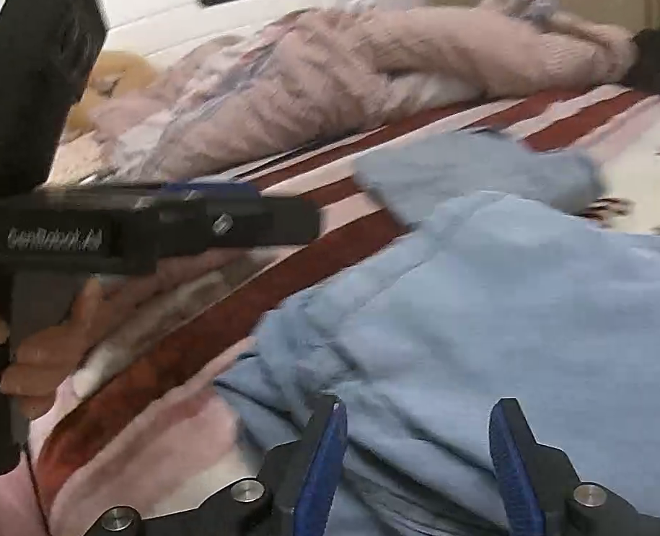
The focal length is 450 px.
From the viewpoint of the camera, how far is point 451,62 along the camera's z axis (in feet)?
2.506

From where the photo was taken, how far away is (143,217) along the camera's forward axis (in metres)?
0.104

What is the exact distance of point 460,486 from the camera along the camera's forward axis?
0.446 ft

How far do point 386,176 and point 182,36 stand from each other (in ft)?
4.172

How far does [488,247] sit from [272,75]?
67.4cm

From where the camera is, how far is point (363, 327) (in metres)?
0.198

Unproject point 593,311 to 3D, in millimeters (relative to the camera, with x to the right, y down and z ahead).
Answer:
(114, 18, 169)

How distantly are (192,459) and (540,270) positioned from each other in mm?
227

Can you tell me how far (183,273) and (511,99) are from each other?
29.21 inches

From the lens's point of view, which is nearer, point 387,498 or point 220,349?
point 387,498

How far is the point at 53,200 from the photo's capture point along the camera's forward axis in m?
0.104

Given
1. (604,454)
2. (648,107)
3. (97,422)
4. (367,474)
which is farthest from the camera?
(648,107)

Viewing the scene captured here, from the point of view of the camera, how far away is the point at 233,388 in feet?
0.734

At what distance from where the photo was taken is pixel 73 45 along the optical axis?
5.64 inches

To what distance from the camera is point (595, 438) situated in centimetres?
12.6

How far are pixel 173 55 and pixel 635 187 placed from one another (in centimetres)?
145.7

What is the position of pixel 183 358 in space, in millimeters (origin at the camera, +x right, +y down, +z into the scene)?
(-117, 68, 332)

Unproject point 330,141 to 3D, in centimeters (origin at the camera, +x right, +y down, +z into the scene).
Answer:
(-0.4, -22.8, 78.4)

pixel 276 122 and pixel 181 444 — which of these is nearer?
pixel 181 444

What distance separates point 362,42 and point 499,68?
0.889 feet

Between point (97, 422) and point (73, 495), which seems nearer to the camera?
point (73, 495)

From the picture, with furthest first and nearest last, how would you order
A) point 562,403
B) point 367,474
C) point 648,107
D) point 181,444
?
point 648,107 → point 181,444 → point 367,474 → point 562,403

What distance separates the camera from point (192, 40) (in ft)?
4.516
